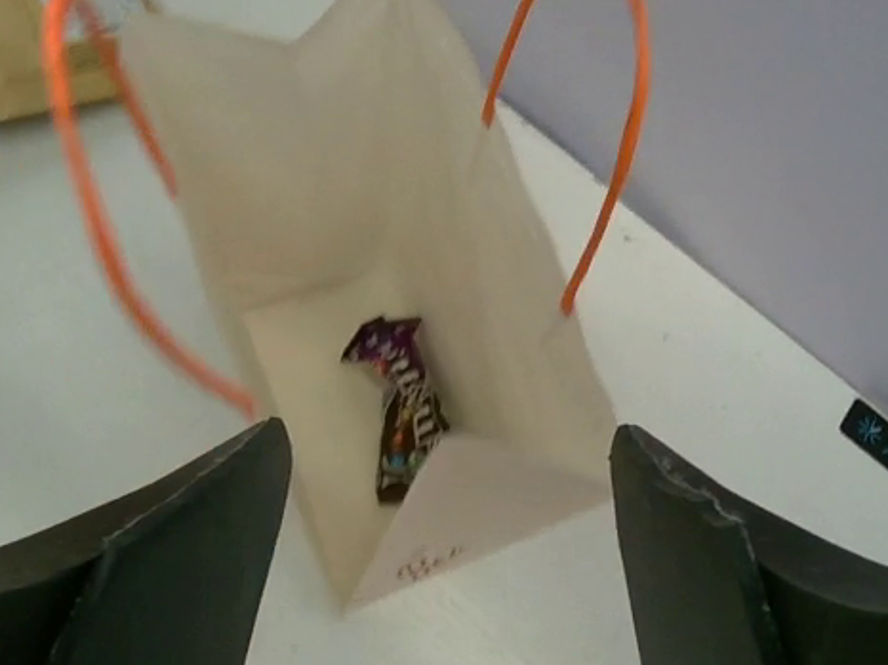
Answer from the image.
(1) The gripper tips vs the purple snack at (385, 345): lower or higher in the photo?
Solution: Lower
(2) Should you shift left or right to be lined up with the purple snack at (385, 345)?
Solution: Left
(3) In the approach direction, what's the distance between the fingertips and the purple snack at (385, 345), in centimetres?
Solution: 21.5cm
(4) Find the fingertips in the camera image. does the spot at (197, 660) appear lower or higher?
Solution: Lower
